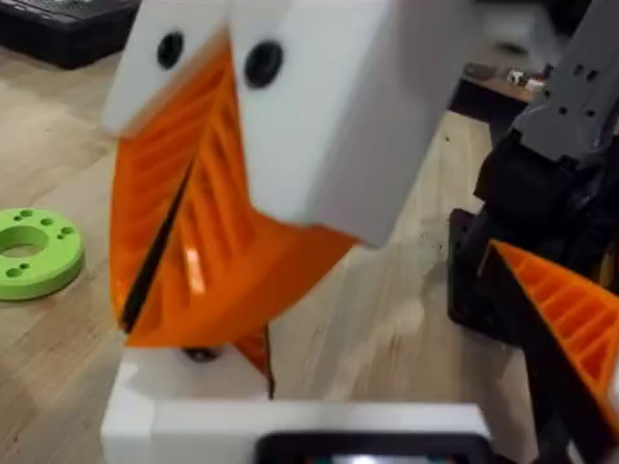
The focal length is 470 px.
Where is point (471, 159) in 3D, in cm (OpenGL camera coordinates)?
(25.1, 11.4, -76.4)

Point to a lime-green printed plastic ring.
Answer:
(17, 251)

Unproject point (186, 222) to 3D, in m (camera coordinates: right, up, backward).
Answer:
(-0.034, 0.003, -0.128)

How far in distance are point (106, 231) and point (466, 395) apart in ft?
1.071

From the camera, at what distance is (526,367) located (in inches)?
16.41

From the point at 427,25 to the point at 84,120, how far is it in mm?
530

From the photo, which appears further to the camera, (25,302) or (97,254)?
(97,254)

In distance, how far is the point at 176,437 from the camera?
0.088 metres

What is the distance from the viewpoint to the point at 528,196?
1.380ft

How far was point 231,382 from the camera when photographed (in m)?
0.110

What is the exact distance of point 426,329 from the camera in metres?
0.420

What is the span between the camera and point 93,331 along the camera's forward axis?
316 mm

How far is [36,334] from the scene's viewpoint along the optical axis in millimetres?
302

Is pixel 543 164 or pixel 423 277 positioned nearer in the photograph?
pixel 543 164

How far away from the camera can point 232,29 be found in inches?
4.77

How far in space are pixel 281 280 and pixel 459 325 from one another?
1.181 ft

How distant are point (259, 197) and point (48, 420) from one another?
0.241 metres

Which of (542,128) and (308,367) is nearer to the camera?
(308,367)
